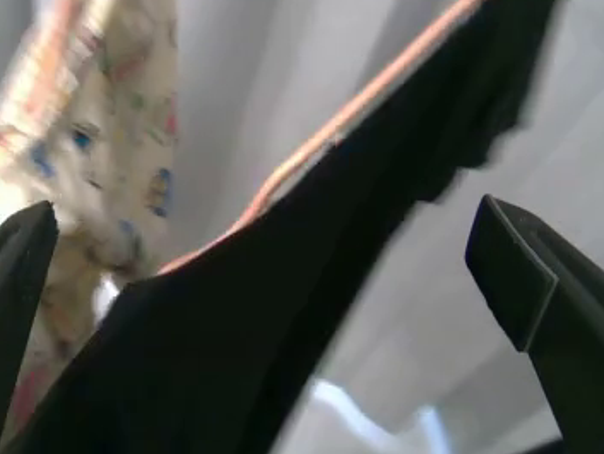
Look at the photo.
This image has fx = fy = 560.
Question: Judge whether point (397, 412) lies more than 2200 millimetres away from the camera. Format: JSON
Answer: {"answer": false}

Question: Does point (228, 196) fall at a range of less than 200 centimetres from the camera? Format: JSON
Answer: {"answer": true}

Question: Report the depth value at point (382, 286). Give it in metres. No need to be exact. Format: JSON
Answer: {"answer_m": 0.95}

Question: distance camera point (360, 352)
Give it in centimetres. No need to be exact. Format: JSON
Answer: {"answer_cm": 108}

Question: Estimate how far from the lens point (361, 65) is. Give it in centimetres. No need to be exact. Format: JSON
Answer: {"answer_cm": 72}

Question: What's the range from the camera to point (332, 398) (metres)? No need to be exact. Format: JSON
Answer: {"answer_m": 1.19}

